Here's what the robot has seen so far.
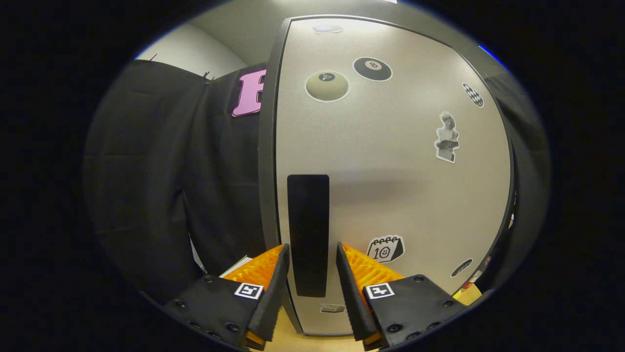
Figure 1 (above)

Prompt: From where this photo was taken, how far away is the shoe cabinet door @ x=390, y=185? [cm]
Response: about 13.4 cm

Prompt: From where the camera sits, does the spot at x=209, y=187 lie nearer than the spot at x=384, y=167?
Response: no

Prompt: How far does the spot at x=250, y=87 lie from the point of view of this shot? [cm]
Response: about 65.7 cm

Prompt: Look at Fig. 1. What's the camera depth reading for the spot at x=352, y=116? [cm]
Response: about 13.0 cm

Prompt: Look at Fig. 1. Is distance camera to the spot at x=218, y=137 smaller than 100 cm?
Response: yes

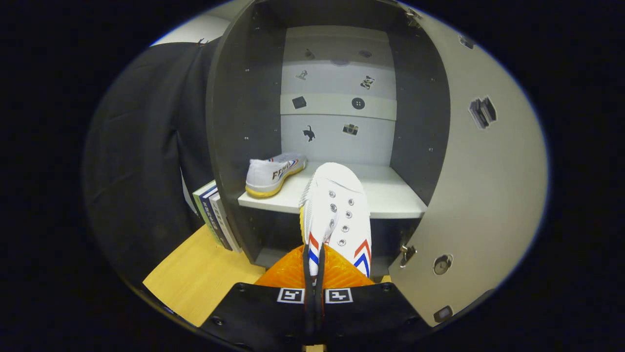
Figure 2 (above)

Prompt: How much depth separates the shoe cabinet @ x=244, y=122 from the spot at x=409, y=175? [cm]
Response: about 7.2 cm

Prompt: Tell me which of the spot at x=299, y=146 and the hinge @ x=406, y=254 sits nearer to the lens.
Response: the hinge @ x=406, y=254

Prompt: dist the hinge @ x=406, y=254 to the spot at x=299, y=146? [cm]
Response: about 43.4 cm

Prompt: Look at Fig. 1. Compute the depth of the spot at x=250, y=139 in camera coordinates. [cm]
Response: about 67.4 cm

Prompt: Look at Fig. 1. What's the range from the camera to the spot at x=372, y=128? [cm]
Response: about 13.0 cm

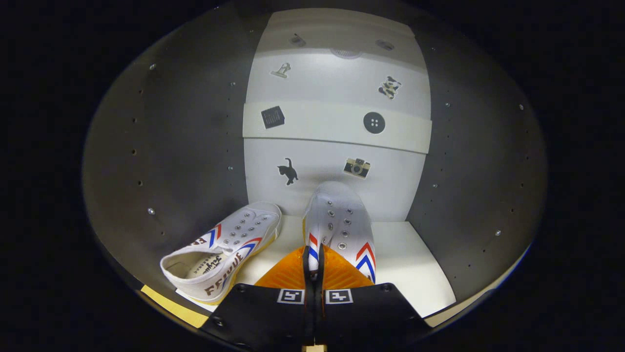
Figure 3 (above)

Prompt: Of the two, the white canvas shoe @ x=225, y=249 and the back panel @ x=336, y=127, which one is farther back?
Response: the back panel

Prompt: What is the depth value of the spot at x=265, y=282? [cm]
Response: about 8.0 cm

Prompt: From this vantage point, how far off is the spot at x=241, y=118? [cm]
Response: about 24.3 cm

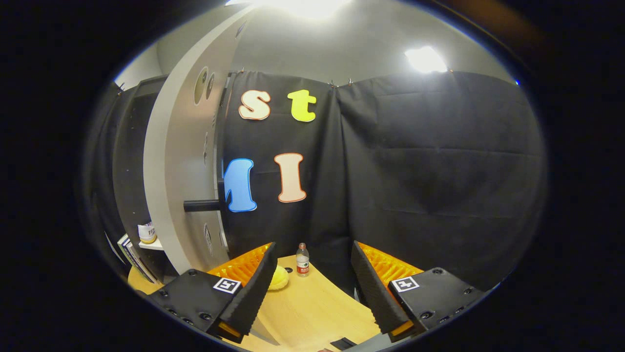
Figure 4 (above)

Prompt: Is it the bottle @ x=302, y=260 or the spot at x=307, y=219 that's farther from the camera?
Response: the spot at x=307, y=219

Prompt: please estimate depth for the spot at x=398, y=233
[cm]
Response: about 88.9 cm

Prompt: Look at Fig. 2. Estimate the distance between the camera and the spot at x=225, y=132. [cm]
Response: about 20.6 cm

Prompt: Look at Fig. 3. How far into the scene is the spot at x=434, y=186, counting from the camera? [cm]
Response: about 22.2 cm

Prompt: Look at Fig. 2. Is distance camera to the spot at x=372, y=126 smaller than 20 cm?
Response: no

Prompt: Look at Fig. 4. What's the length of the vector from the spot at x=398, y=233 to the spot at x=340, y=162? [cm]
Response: about 72.3 cm

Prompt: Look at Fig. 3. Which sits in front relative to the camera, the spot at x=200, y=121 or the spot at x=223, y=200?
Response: the spot at x=200, y=121

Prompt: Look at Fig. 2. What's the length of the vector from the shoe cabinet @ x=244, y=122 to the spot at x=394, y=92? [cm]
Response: about 42.6 cm

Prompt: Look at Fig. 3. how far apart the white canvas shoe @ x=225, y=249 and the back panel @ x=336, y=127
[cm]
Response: about 25.4 cm

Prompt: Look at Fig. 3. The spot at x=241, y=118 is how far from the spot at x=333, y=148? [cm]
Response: about 17.7 cm

